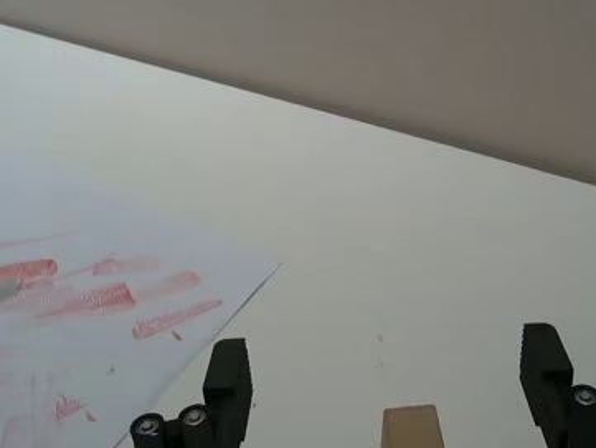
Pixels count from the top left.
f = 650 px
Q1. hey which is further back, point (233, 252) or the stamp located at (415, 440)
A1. Point (233, 252)

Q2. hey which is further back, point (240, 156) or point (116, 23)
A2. Point (116, 23)

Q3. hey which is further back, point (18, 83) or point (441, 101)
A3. Point (18, 83)

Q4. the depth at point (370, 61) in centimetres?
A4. 43.9 centimeters

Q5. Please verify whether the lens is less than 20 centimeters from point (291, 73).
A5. No

